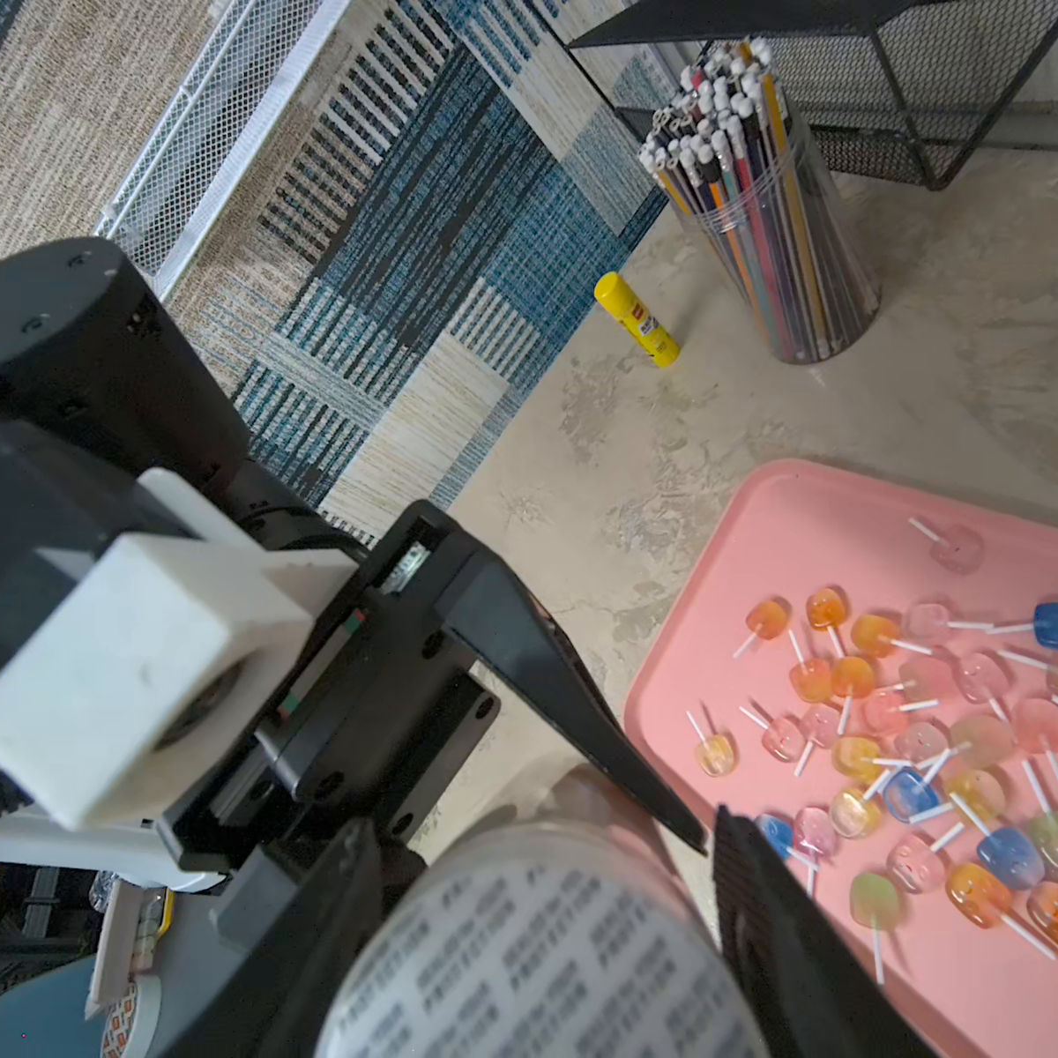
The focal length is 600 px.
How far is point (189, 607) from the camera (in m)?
0.075
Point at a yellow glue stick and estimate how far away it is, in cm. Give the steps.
Position in the image: (613, 292)
Edges: (600, 279), (675, 360)
Apparent size = √((675 − 600)² + (360 − 279)²) = 110 px
True size ≈ 9.9 cm
Distance from the camera = focal length × true size ÷ apparent size = 600 × 9.9 ÷ 110 = 54.0 cm
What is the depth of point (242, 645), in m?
0.078
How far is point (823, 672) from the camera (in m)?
0.344
